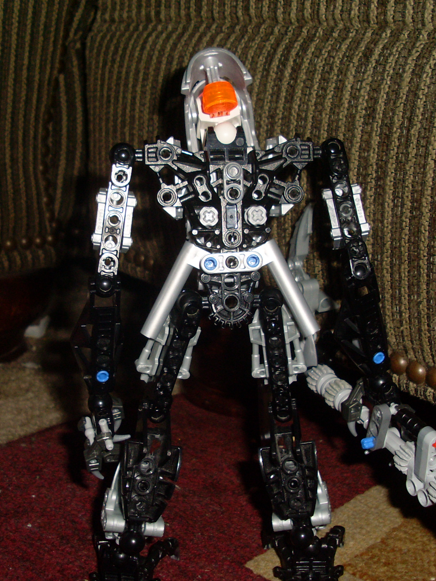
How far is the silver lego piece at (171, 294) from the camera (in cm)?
33.4
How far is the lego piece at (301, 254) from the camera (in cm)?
44.0
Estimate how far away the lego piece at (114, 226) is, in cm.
33.8
